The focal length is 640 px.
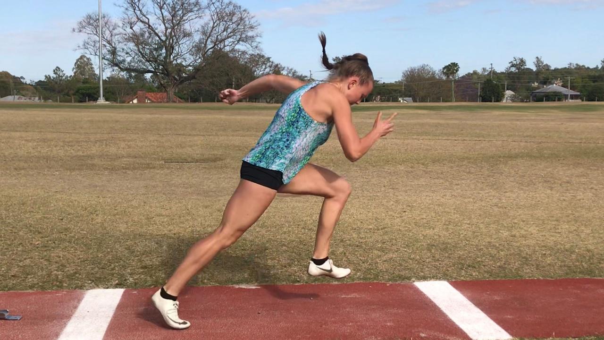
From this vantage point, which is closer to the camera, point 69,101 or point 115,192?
point 115,192

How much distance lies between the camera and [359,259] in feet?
19.1

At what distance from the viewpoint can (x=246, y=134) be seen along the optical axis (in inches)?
829

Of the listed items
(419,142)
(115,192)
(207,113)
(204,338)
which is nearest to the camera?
(204,338)

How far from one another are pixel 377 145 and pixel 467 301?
13438 mm

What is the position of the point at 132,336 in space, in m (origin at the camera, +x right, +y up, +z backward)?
(-1.04, -1.03, -3.94)

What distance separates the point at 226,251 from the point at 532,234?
132 inches

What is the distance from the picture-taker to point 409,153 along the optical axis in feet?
52.7

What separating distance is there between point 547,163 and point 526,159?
0.62 meters

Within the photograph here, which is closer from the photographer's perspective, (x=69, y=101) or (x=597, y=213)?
(x=597, y=213)

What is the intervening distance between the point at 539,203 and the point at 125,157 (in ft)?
31.7

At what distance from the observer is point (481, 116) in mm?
33594

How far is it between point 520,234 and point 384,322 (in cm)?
331

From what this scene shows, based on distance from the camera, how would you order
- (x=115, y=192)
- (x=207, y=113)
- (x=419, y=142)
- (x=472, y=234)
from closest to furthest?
(x=472, y=234)
(x=115, y=192)
(x=419, y=142)
(x=207, y=113)

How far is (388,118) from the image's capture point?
4230 mm

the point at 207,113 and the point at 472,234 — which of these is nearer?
the point at 472,234

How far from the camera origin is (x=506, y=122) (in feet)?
91.0

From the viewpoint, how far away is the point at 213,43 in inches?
2584

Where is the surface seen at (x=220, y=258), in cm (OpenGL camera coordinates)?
(-75, -80, -584)

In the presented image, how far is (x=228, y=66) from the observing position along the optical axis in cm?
6384

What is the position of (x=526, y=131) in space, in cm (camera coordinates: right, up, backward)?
(800, 139, -2284)

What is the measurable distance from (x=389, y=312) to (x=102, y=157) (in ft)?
39.5

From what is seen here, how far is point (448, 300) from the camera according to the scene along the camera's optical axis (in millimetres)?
4711
